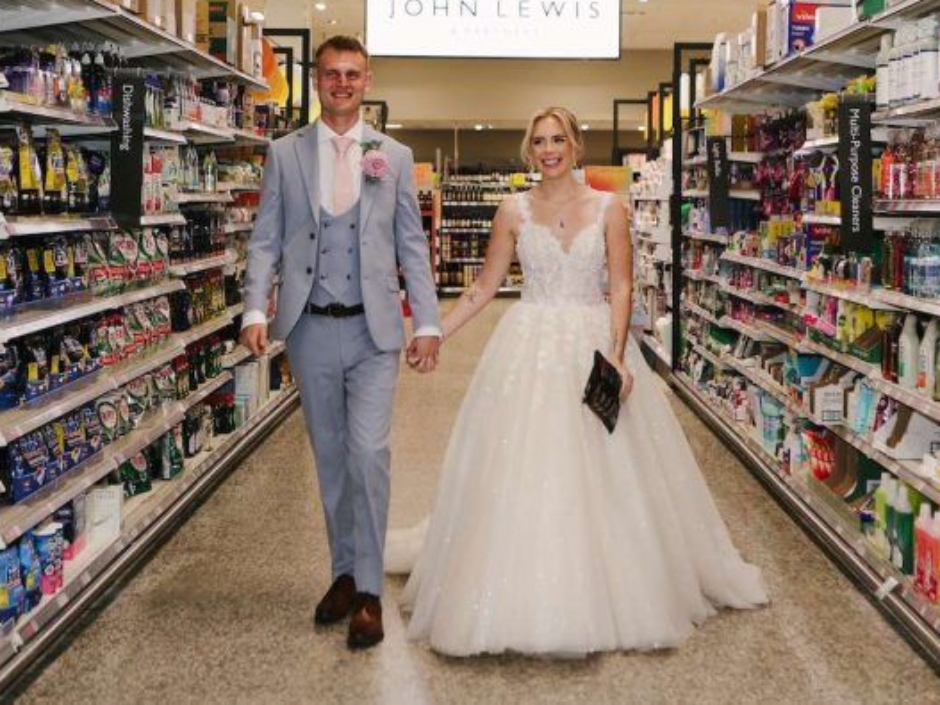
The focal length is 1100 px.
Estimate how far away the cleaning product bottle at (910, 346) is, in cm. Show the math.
Edge pixels: (910, 313), (907, 386)
True size ≈ 26.0 cm
Apparent size = √((910 - 907)² + (386 - 313)²) = 73 px
Distance = focal length × true size / apparent size = 1100 × 26.0 / 73 = 391.8 cm
